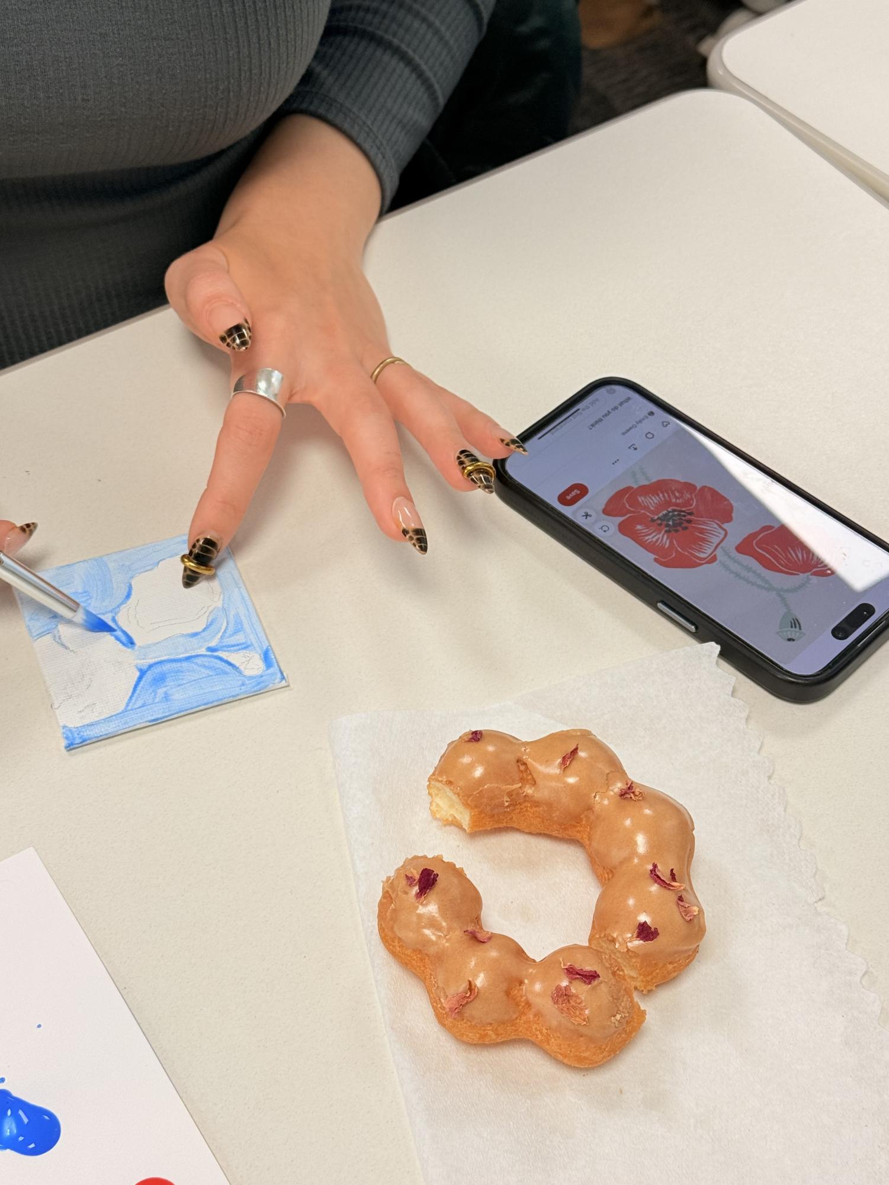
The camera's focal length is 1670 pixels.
- camera distance difference the surface at (524, 226) vs the surface at (166, 786): 0.159 m
- the glazed donut at (621, 916) z-depth: 0.495 m
- the surface at (218, 610) distance from lens: 0.581 m
- lens-to-surface at (487, 564) distance: 0.596 m
